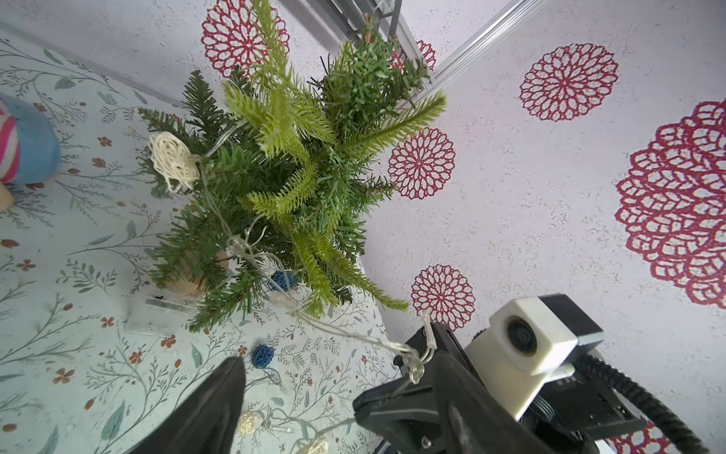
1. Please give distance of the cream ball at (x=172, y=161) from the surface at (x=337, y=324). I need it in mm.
Around 469 millimeters
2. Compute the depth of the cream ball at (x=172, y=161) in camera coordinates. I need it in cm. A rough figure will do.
Around 18 centimeters
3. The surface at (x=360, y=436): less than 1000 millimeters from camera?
Yes
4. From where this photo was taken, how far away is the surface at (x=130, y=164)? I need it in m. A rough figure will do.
Around 0.39 meters
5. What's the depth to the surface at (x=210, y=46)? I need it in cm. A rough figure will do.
Around 49 centimeters
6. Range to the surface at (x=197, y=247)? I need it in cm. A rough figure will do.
Around 21 centimeters
